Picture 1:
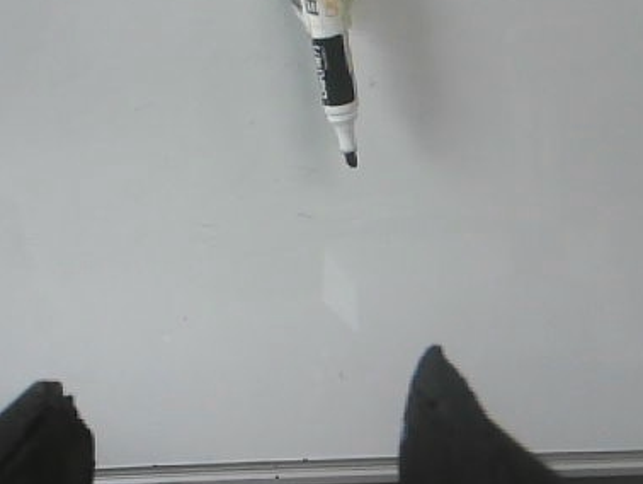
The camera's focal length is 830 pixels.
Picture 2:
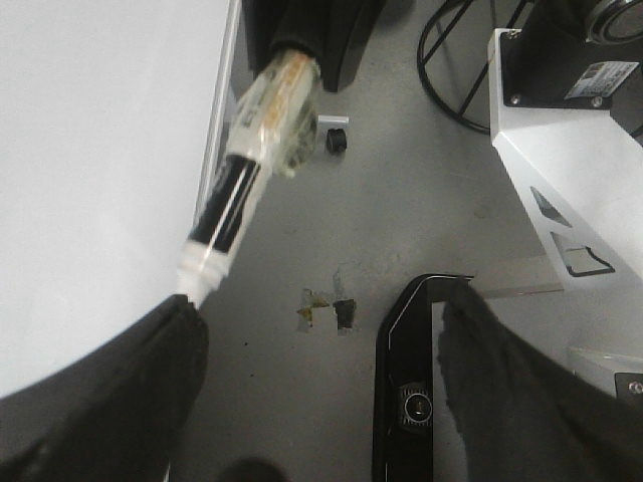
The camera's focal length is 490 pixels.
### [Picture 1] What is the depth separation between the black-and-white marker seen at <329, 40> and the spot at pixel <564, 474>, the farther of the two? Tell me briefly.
Something like 6.2 inches.

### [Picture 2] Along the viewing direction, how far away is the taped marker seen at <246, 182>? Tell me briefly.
Depth: 5.5 inches.

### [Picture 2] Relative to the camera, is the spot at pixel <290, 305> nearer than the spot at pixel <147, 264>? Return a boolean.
false

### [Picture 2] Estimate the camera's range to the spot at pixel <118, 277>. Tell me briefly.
About 15.9 inches.

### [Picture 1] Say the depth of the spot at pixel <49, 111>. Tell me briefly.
About 14.3 inches from the camera.

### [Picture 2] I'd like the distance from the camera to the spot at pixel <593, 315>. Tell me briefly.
The spot at pixel <593, 315> sits about 21.8 inches away.

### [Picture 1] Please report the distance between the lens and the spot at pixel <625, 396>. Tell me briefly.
Estimated at 18.5 inches.

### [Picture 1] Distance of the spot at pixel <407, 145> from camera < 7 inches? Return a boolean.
false

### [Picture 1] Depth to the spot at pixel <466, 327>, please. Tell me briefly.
Somewhere near 17.4 inches.

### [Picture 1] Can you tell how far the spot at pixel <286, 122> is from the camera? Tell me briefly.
14.9 inches, roughly.

